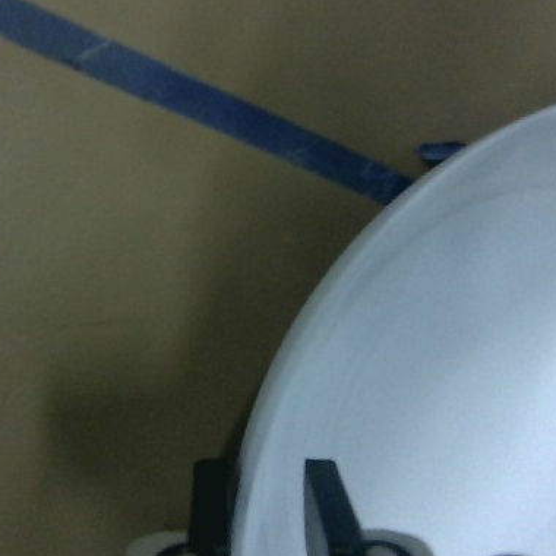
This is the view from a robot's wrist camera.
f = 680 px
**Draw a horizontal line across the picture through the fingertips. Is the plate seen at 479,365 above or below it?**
The plate seen at 479,365 appears above the fingertips in the picture.

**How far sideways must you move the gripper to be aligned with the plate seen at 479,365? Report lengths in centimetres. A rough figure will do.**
Best guess: 6cm to the right.

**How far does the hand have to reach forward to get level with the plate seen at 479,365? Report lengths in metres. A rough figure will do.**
About 0.04m along the axis.

